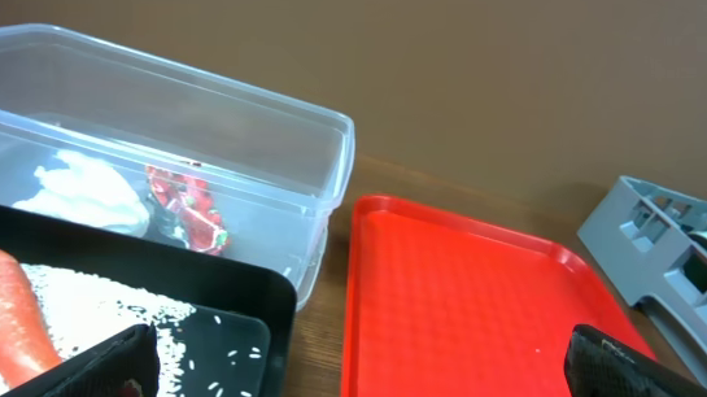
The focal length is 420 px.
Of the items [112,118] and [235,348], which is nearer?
[235,348]

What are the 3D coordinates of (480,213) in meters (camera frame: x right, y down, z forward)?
(0.174, 0.020, 0.572)

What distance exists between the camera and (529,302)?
0.425m

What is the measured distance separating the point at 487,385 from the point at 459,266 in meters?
0.144

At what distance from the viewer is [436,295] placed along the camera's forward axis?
1.287ft

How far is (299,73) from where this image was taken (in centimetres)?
57.7

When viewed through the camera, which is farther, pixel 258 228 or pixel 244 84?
pixel 244 84

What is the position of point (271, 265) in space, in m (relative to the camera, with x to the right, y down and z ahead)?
(-0.062, 0.051, 0.322)

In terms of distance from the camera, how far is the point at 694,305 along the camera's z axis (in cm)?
40.5

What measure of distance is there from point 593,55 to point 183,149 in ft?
1.719

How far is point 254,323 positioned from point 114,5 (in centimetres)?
48.1

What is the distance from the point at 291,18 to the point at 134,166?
0.351 meters

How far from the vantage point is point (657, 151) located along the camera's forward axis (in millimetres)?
598

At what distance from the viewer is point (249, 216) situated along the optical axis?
0.290 m

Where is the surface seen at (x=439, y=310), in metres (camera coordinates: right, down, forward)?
(0.077, 0.100, 0.375)

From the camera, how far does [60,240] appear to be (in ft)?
0.941

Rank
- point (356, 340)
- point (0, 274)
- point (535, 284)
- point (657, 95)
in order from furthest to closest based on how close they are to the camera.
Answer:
point (657, 95)
point (535, 284)
point (356, 340)
point (0, 274)

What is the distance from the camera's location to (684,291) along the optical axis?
422mm

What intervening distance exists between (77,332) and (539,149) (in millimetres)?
583

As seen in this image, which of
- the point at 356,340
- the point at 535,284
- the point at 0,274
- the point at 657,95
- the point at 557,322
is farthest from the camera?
the point at 657,95

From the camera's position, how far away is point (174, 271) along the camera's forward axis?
0.293 metres

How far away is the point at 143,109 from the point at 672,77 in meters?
0.658

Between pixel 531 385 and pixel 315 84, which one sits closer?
pixel 531 385
